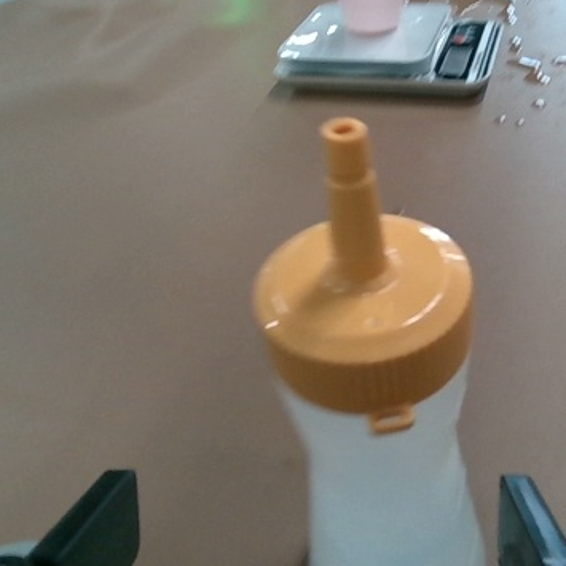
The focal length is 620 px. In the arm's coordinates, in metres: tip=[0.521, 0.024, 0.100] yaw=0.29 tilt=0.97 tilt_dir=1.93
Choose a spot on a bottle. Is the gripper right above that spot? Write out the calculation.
Bottle: pixel (365, 295)
Going straight down, the gripper lands at: (346, 563)
Offset right in the picture ≈ 0.018 m
Offset up in the picture ≈ 0.017 m
Picture right, in the arm's axes = (cos(yaw), sin(yaw)) = (cos(0.29), sin(0.29)) = (0.958, 0.286)
Picture up, in the arm's axes = (-sin(yaw), cos(yaw)) = (-0.286, 0.958)
Move = offset right × picture right + offset up × picture up = 0.018 × (0.958, 0.286) + 0.017 × (-0.286, 0.958) = (0.012, 0.021) m
Goal = tip + move = (0.521, 0.024) + (0.012, 0.021) = (0.533, 0.045) m
Length of the move = √(0.012² + 0.021²) = 0.024 m
Lined up (within 0.02 m)? 0.024 ≥ 0.02, so no
